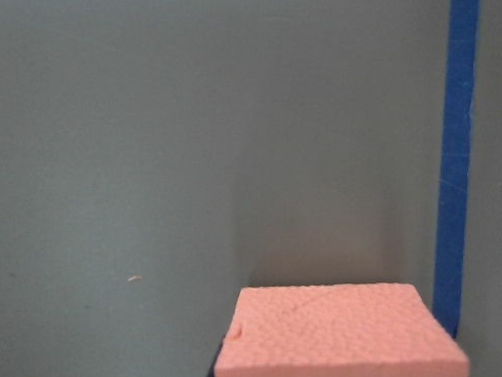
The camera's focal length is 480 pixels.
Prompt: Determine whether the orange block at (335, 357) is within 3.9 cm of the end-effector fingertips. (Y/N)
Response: N

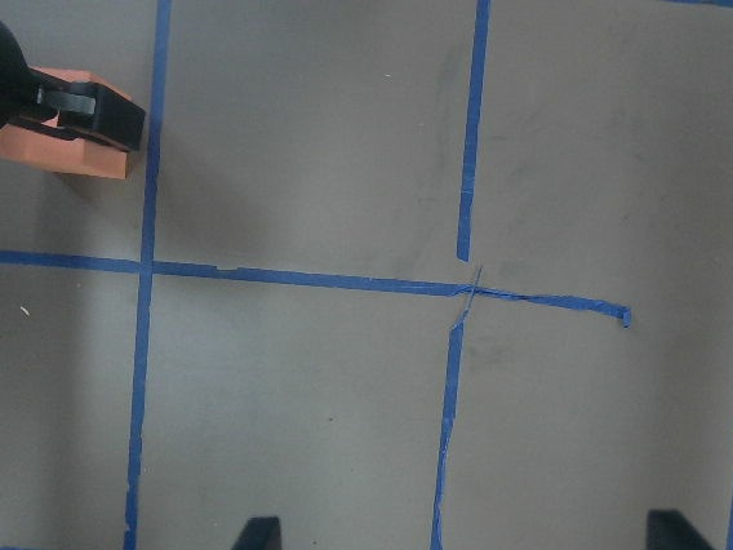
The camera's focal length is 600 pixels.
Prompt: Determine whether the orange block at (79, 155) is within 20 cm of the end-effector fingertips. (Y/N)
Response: N

